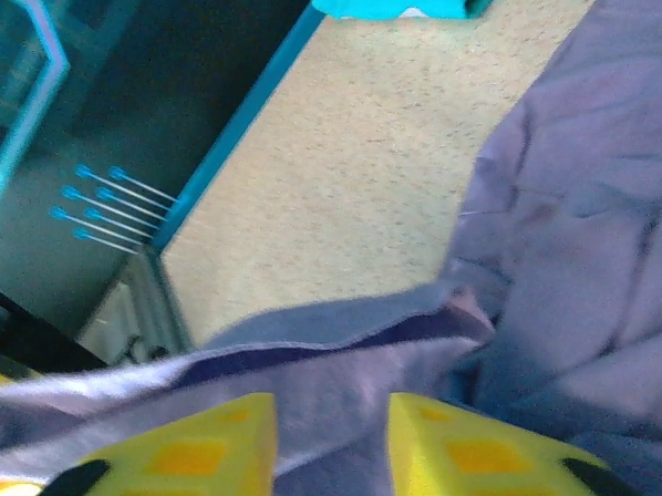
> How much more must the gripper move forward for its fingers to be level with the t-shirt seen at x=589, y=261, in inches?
approx. 4.7 inches
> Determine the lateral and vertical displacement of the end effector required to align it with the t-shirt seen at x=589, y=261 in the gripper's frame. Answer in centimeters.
right: 12.8 centimeters, then down: 2.5 centimeters
